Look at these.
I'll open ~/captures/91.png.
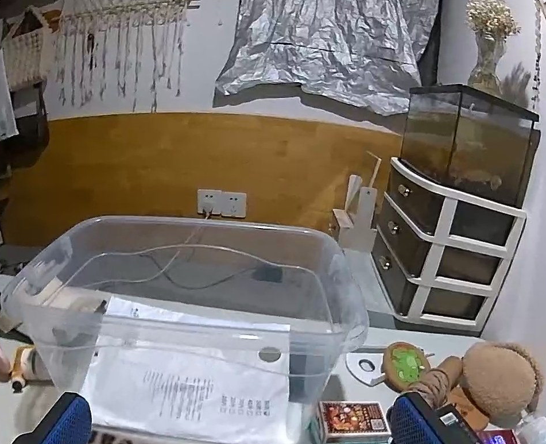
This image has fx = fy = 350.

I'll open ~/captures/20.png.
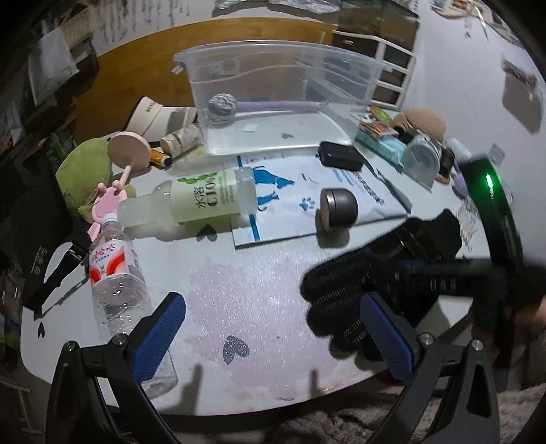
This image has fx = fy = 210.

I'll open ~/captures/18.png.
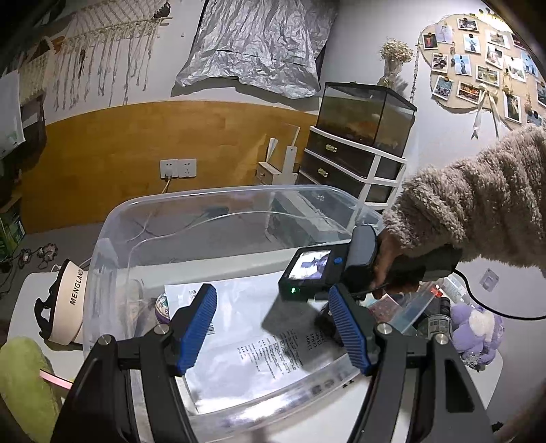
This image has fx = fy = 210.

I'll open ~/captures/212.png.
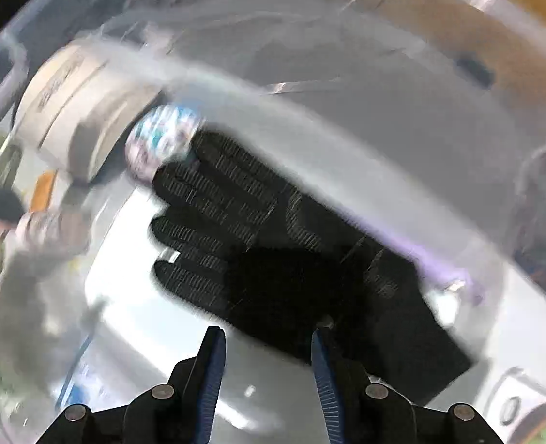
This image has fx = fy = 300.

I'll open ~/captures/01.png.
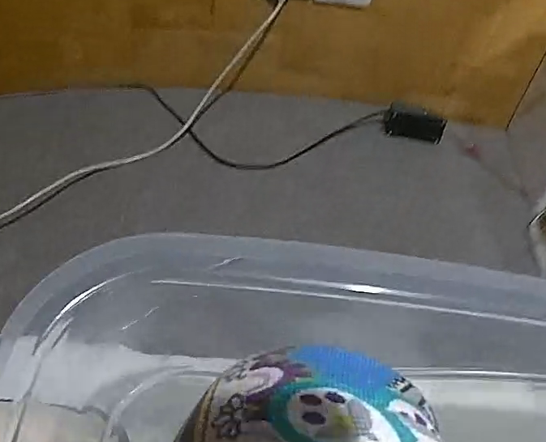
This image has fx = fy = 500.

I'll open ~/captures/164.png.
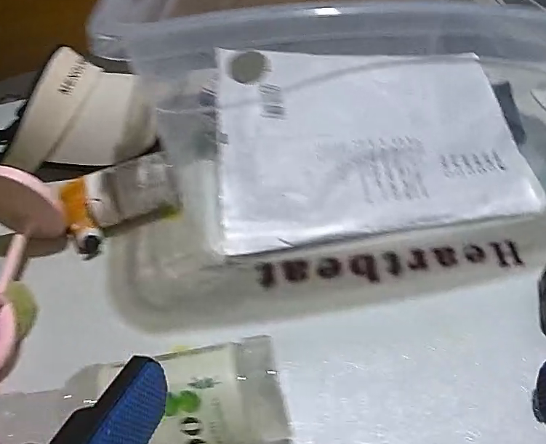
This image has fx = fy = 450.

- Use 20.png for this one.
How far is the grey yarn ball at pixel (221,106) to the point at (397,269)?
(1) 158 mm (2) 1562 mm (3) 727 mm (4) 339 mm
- 4
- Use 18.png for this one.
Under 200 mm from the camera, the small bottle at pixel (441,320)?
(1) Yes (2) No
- 2
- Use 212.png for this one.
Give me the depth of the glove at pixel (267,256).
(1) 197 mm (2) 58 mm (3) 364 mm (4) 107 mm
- 1
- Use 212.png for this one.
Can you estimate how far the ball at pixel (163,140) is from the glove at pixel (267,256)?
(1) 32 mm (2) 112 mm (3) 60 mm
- 2
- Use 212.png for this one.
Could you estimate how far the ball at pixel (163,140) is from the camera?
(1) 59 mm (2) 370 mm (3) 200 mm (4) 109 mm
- 3
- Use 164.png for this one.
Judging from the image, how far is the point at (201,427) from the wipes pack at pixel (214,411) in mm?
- 13 mm
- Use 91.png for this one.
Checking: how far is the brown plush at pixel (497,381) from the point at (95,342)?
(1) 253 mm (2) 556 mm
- 2
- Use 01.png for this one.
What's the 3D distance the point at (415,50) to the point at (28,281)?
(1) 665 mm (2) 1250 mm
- 1
